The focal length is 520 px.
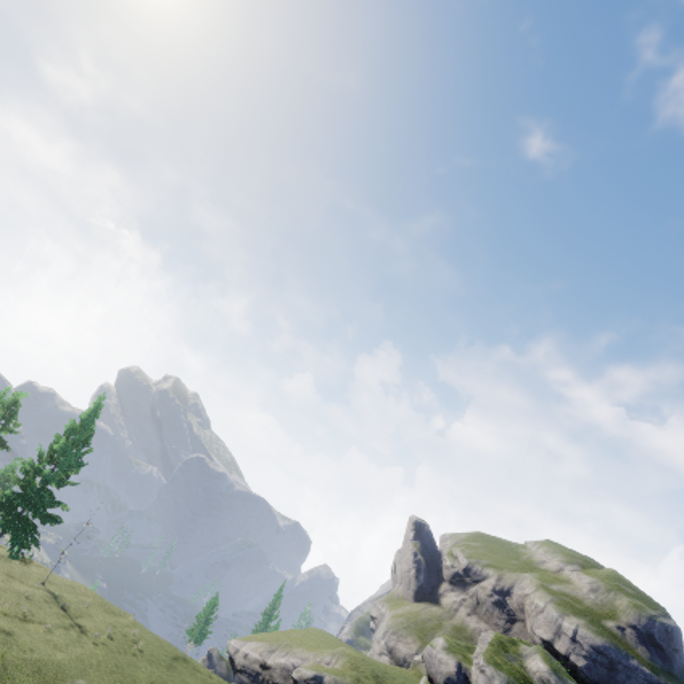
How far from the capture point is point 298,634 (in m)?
53.9

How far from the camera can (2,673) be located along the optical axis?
2664 centimetres

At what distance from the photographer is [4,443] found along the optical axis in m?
47.6

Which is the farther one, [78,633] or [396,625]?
[396,625]

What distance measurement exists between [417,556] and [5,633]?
53.6m

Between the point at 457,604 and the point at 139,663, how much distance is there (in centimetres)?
4133

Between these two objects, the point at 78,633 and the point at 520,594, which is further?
the point at 520,594

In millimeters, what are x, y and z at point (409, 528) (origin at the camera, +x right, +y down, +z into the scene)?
(9882, 29029, 78239)

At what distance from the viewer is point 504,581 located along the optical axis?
6393 centimetres

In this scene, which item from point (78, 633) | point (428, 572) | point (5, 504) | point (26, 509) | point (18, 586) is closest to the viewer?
point (5, 504)

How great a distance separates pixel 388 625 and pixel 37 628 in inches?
1638

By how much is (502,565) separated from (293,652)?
103 feet

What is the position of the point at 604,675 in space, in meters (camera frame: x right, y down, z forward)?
(24.33, 31.66, 49.16)

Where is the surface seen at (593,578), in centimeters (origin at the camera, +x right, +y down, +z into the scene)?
(2946, 2865, 6277)

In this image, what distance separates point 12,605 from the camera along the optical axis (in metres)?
36.0

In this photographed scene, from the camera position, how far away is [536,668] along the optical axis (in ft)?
112

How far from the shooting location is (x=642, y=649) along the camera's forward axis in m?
52.6

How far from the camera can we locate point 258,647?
2050 inches

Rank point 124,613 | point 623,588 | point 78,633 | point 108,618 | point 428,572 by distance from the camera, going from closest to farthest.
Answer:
point 78,633 → point 108,618 → point 124,613 → point 623,588 → point 428,572

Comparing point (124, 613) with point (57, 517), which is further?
point (124, 613)

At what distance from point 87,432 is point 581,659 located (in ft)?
164

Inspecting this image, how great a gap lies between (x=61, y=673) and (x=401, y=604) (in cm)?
4864

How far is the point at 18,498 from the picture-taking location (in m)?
30.0
